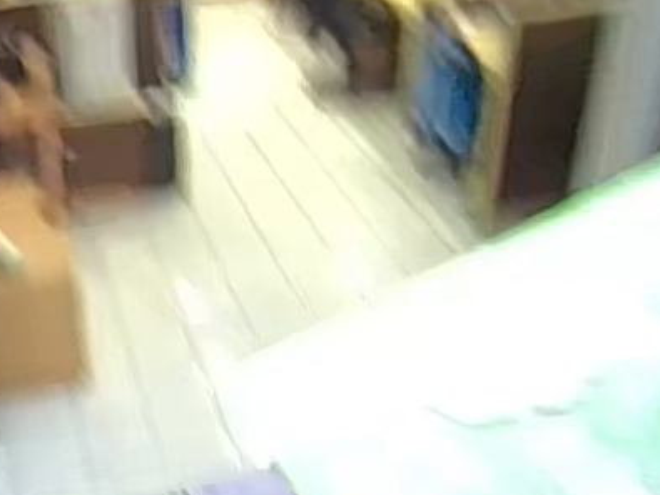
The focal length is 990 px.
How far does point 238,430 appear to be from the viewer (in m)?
0.320

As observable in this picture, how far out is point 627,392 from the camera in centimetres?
31.0

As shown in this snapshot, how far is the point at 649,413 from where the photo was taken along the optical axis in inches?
12.25

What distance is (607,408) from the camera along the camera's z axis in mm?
309
